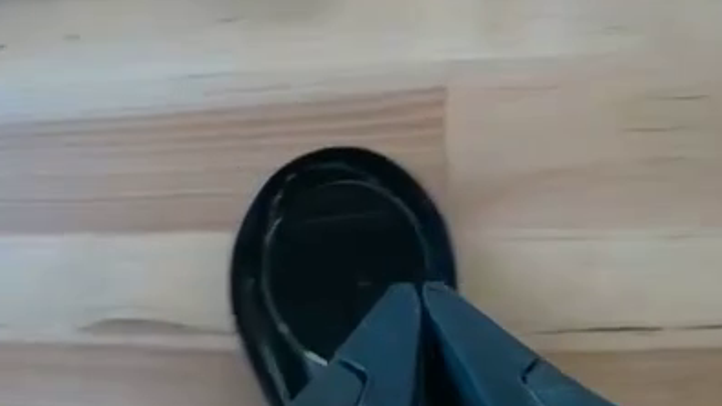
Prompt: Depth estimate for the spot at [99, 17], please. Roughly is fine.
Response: About 18 cm.

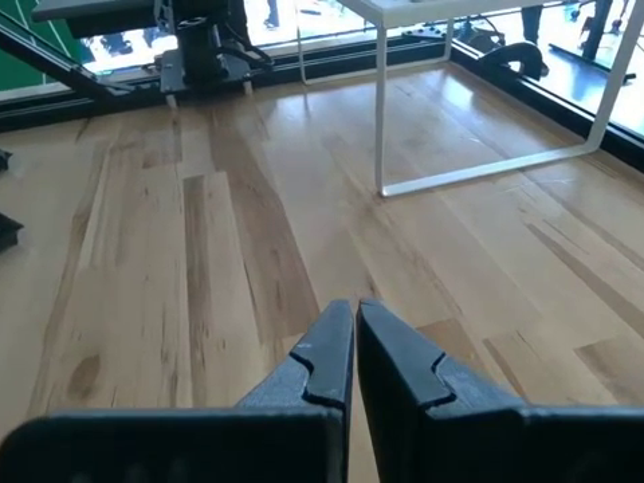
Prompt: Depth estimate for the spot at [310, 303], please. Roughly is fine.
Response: About 30 cm.

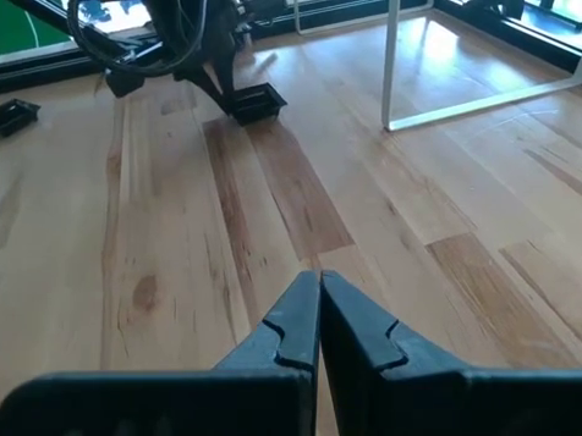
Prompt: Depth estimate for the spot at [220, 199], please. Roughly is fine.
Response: About 34 cm.

